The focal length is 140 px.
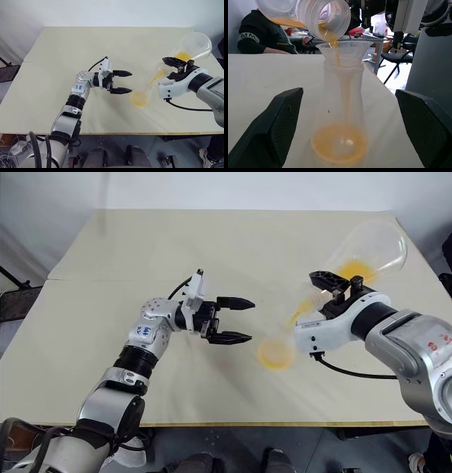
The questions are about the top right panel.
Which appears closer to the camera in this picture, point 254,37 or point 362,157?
point 362,157

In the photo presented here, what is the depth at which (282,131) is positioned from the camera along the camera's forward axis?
0.065 meters

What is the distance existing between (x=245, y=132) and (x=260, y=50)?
0.880 metres

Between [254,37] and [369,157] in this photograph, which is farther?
[254,37]

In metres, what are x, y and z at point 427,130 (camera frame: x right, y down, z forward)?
(0.042, 0.022, 0.065)

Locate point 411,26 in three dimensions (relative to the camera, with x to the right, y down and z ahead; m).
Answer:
(0.074, -0.061, 0.143)

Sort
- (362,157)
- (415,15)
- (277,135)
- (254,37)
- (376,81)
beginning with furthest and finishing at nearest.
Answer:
(254,37) → (376,81) → (362,157) → (415,15) → (277,135)

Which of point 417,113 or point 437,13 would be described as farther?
point 437,13

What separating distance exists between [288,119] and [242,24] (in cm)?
104.1

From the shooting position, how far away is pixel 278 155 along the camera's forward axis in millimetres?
62

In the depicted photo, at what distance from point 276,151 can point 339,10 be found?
0.135m

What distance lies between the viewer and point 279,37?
92.9cm

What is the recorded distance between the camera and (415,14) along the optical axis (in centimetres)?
13.6

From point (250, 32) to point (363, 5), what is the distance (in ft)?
2.989

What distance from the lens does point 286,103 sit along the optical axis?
70 millimetres

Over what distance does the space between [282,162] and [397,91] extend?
0.275 ft

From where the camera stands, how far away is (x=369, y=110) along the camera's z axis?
0.947ft

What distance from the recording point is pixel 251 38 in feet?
2.673

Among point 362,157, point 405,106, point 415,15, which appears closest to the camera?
point 405,106

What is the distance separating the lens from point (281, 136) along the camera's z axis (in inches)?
2.53

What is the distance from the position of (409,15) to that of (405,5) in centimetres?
1.1

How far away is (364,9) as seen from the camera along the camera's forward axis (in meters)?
0.163

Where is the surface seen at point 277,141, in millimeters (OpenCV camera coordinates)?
(-28, 25, 60)
